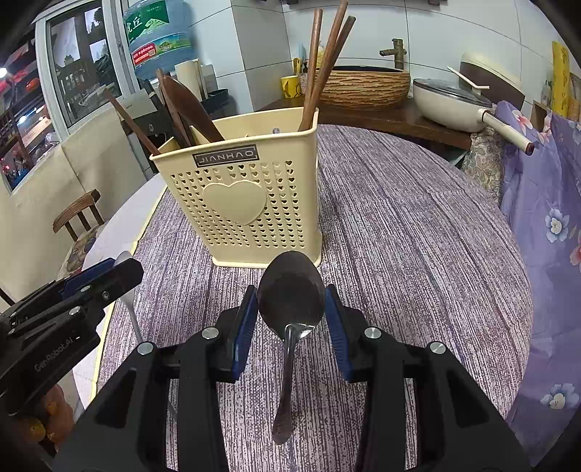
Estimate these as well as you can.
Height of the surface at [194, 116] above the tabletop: 17.9 centimeters
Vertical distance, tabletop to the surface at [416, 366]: 12.4 centimeters
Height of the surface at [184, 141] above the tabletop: 14.5 centimeters
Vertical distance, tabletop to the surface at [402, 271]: 0.0 centimeters
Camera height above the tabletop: 20.6 centimeters
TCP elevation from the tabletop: 8.8 centimeters
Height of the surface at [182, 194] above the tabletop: 11.0 centimeters
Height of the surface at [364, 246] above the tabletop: 0.0 centimeters
